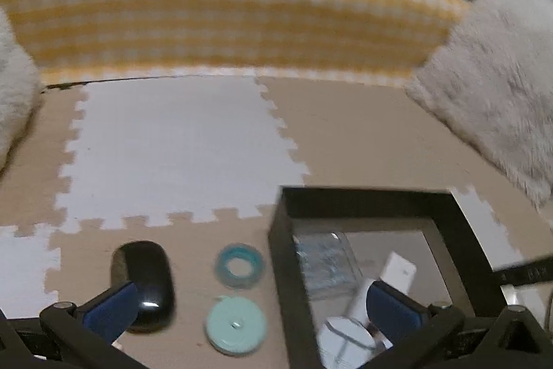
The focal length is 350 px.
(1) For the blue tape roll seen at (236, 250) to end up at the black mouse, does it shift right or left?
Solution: Left.
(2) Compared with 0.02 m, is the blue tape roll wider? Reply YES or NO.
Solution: YES.
